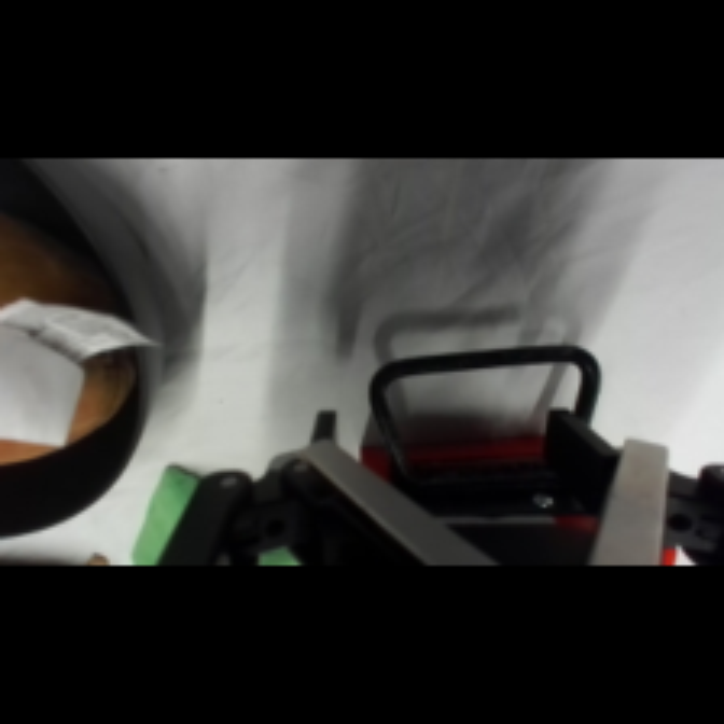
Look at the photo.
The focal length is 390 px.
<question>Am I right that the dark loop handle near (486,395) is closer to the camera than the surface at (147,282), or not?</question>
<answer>Nope</answer>
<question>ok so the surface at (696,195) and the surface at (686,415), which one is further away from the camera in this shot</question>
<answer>The surface at (686,415)</answer>
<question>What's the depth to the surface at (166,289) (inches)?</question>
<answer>7.3in</answer>
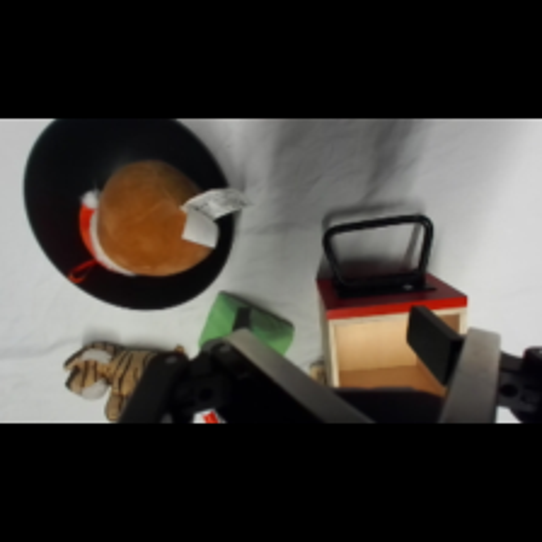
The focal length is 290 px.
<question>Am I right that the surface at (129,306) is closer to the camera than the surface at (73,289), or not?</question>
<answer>Yep</answer>
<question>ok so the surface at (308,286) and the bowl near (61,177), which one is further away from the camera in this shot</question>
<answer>The surface at (308,286)</answer>
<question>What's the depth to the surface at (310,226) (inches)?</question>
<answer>12.2in</answer>
